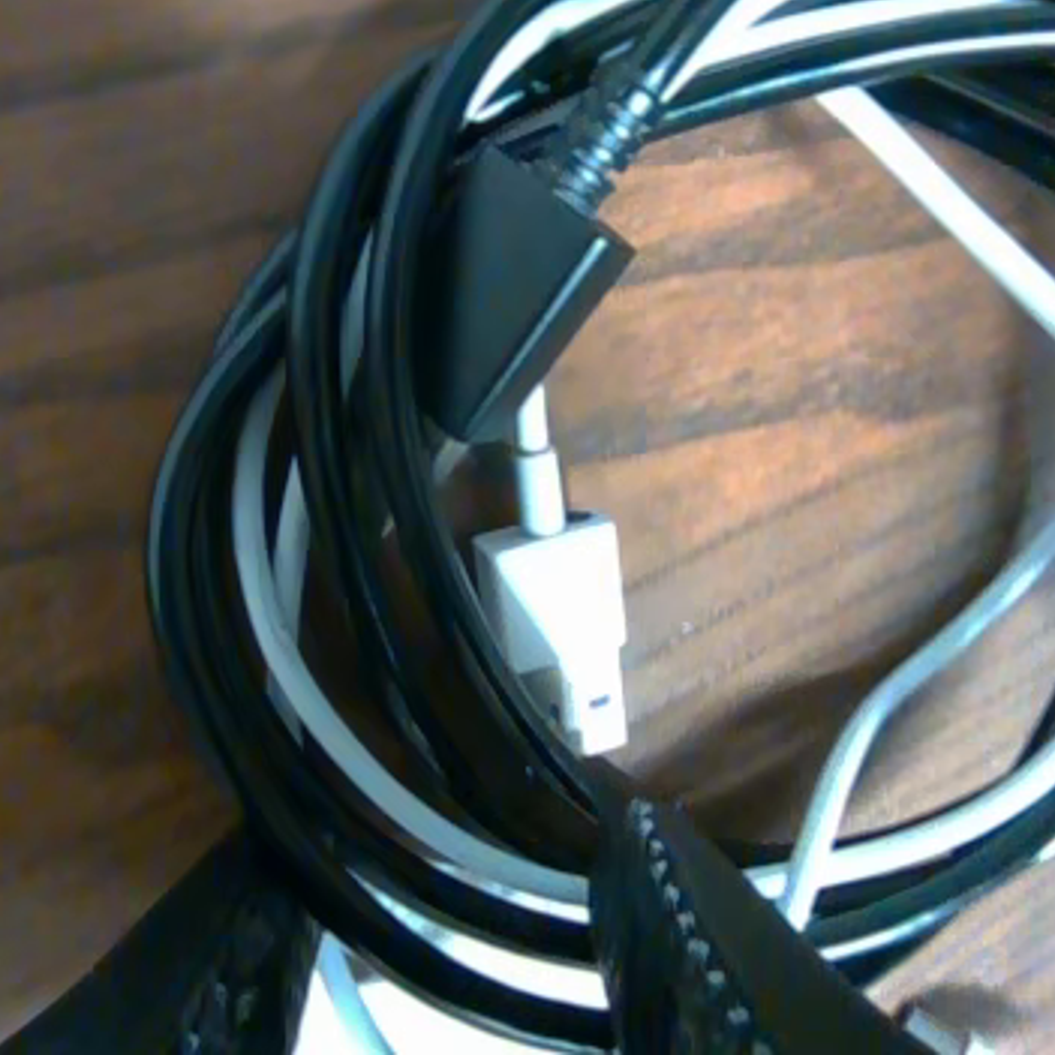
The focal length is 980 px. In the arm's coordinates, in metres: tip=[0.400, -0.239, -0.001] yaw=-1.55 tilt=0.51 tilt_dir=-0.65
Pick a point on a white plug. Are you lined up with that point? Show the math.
White plug: pixel (551, 560)
Where the gripper would land: (451, 860)
Gap right in the image ≈ 0.009 m
Gap up in the image ≈ 0.030 m
Image right, in the arm's axes = (cos(yaw), sin(yaw)) = (cos(-1.55), sin(-1.55)) = (0.021, -1.000)
Image up, in the arm's axes = (-sin(yaw), cos(yaw)) = (1.000, 0.021)
Move = gap right × image right + gap up × image up = 0.009 × (0.021, -1.000) + 0.030 × (1.000, 0.021) = (0.030, -0.008) m
Target = tip + move = (0.400, -0.239) + (0.030, -0.008) = (0.430, -0.247) m
Length of the move = √(0.030² + (-0.008)²) = 0.031 m
Lined up (within 0.02 m)? 0.031 ≥ 0.02, so no
